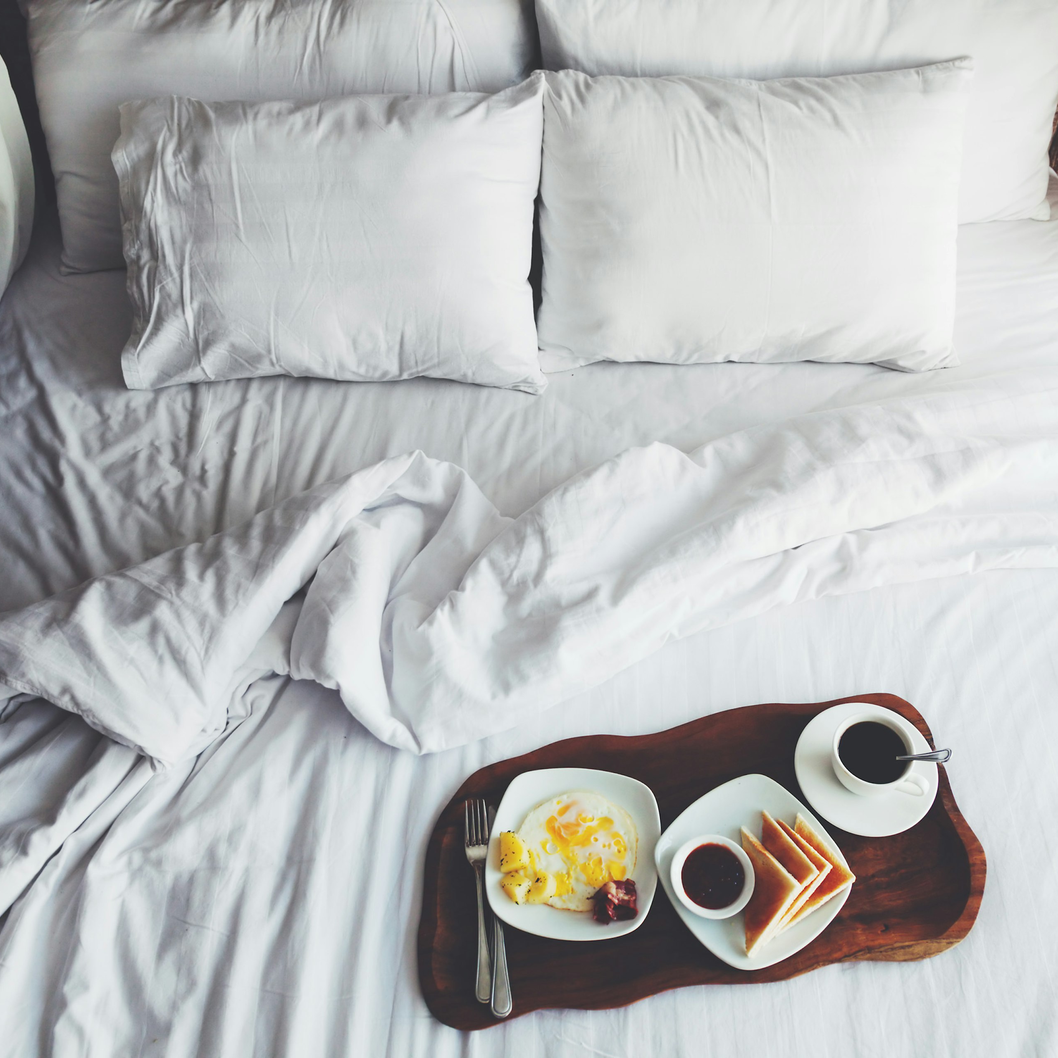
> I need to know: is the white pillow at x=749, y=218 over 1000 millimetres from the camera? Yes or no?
Yes
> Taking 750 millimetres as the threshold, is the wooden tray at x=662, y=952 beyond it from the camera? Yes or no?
Yes
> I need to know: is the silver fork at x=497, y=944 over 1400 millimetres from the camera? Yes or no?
No
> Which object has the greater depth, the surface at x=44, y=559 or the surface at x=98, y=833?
The surface at x=44, y=559
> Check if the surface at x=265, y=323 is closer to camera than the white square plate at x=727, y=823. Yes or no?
No
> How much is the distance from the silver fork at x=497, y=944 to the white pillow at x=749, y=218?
~925 millimetres
